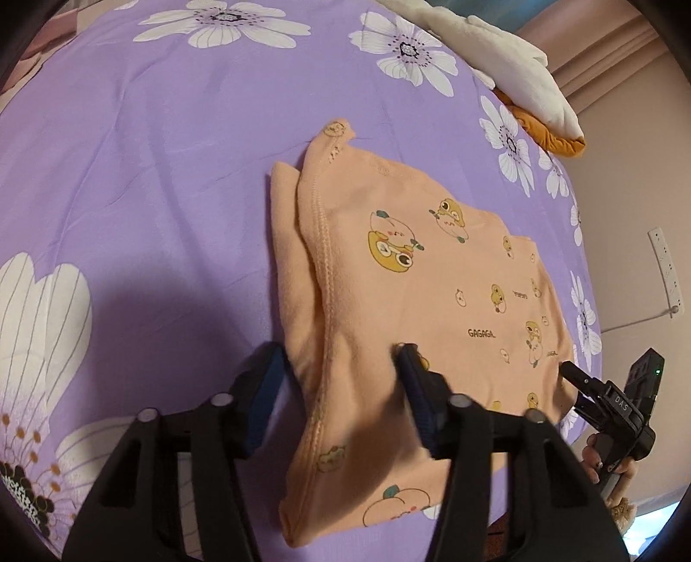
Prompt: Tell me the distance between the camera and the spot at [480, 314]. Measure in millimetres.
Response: Roughly 171 millimetres

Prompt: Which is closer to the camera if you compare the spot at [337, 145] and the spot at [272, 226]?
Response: The spot at [272, 226]

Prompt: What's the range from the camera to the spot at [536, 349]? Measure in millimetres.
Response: Roughly 201 millimetres

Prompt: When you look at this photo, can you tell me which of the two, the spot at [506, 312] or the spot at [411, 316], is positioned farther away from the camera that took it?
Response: The spot at [506, 312]

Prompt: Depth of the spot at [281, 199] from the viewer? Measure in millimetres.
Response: Roughly 128 millimetres

